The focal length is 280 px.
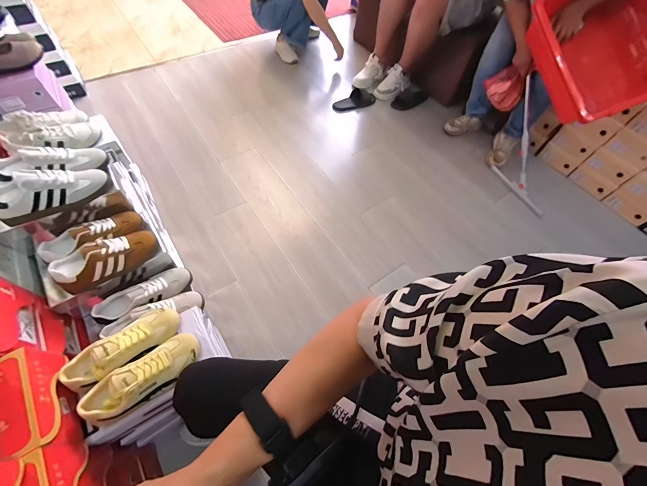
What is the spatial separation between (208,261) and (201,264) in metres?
0.03

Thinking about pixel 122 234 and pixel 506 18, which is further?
pixel 506 18

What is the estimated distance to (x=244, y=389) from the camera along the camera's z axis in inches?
20.13

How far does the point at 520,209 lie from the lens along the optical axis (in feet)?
4.37

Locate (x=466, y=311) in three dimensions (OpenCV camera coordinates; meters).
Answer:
(0.095, 0.046, 0.188)

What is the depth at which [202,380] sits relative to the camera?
50.8 centimetres

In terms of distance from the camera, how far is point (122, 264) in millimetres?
704

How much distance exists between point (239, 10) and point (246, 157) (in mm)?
1588

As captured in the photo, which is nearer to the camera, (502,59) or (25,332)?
(25,332)

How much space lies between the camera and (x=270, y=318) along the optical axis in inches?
40.30

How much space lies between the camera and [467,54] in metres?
1.60

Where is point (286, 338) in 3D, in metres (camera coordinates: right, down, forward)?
(-0.129, 0.335, 0.996)

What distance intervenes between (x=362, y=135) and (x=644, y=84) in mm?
1099

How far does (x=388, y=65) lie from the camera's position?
176.4cm

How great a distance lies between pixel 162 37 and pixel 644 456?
261.8cm

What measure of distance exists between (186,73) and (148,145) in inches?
24.70

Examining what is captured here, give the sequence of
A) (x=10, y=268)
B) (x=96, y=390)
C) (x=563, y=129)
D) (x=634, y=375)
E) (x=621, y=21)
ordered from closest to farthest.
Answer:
(x=634, y=375)
(x=96, y=390)
(x=10, y=268)
(x=621, y=21)
(x=563, y=129)

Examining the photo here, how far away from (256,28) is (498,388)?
2.51 metres

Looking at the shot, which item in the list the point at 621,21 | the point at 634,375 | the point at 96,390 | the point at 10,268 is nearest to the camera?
the point at 634,375

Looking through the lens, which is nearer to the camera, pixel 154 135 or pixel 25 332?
pixel 25 332

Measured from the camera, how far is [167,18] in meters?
2.02

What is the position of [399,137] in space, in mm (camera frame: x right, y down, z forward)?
(416, -581, 1551)

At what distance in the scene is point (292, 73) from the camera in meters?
1.77
